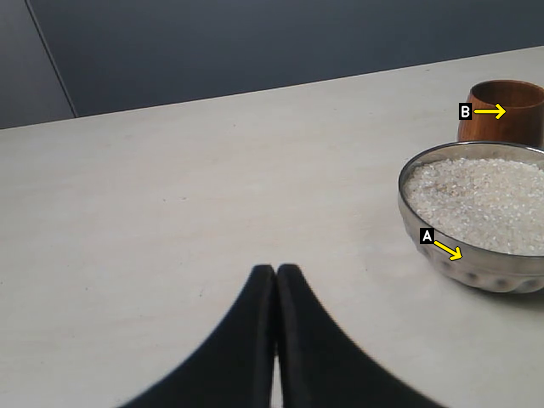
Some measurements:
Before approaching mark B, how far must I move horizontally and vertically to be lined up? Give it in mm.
right 207, then up 1

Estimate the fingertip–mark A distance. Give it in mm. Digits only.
196

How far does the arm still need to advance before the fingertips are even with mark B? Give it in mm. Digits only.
276

